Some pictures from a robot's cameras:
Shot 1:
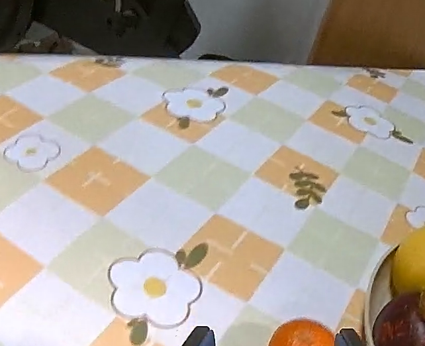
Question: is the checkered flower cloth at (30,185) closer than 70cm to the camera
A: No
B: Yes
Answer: B: Yes

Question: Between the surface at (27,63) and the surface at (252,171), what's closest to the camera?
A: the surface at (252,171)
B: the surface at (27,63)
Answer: A: the surface at (252,171)

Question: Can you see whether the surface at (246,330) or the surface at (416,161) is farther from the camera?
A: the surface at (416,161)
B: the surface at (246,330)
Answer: A: the surface at (416,161)

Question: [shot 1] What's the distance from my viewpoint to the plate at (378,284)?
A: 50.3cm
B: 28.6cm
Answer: B: 28.6cm

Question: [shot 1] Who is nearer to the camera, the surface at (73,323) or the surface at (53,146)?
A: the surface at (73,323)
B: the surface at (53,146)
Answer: A: the surface at (73,323)

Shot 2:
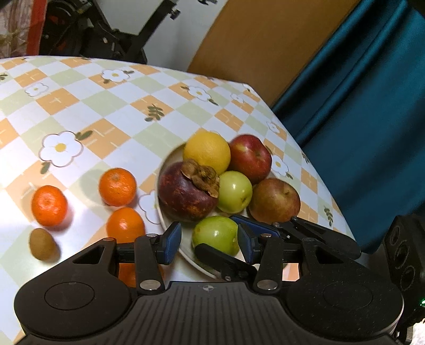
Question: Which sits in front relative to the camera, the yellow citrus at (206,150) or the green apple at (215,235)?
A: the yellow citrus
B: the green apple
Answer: B: the green apple

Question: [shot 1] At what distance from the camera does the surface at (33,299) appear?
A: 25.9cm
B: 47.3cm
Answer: A: 25.9cm

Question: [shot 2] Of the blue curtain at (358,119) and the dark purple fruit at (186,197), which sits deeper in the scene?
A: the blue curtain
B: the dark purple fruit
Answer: A: the blue curtain

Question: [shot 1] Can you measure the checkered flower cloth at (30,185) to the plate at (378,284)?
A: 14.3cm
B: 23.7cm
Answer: B: 23.7cm

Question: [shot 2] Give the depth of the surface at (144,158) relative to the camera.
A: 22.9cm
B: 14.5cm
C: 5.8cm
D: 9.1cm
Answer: A: 22.9cm

